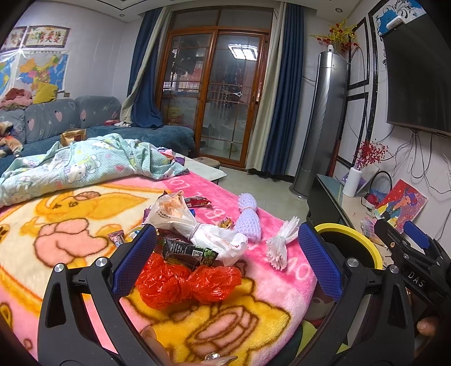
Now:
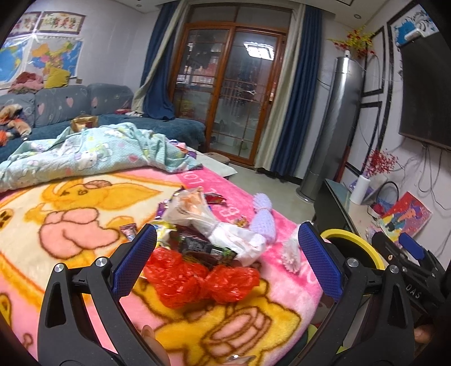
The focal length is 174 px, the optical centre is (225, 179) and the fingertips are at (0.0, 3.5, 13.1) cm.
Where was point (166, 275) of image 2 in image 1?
[147, 276]
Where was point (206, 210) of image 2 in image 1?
[186, 213]
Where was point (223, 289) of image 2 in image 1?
[205, 289]
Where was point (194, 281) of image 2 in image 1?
[174, 281]
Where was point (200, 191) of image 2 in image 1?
[180, 195]
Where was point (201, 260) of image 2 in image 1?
[184, 262]
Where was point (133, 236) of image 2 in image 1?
[120, 242]
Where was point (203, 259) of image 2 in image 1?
[185, 260]
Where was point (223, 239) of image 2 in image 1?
[204, 240]
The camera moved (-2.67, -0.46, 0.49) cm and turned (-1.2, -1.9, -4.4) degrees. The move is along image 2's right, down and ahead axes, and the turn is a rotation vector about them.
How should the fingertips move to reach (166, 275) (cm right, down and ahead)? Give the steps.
In image 1: (147, 276)
Lens distortion: too large to triangulate
Depth ≈ 16.0 cm
Right of the camera ≈ -6.3 cm
Down from the camera ≈ 10.5 cm
From the fingertips = (right, down, depth) - fingertips = (-6.3, 10.5, 16.0) - (0.0, 3.5, 13.1) = (-6.3, 7.0, 2.9) cm
Between the fingers? no
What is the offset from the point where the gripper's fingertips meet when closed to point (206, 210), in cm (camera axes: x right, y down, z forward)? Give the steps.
In image 1: (186, 213)
Lens distortion: small
Corrected for the turn = (186, 213) rotated by (1.2, 1.9, 4.4) degrees = (190, 206)
Shift in x = 190 - 206 = -16 px
Pixels from centre = 190 - 225 = -35 px
Depth = (focal length * move right - pixels from centre * move ahead) / shift = (174 * (-2.67) - (-35) * 0.49) / (-16) = (-464.58 - (-17.15)) / (-16) = -447.43 / (-16) = 28.0 cm
Right of the camera = (x - centre x) * depth / focal length = (206 - 225) * 28.0 / 174 = -3.1 cm
Down from the camera = (y - centre y) * depth / focal length = (210 - 179) * 28.0 / 174 = 5.0 cm
From the fingertips = (right, down, depth) - fingertips = (-3.1, 5.0, 28.0) - (0.0, 3.5, 13.1) = (-3.1, 1.5, 14.9) cm
Between the fingers? no
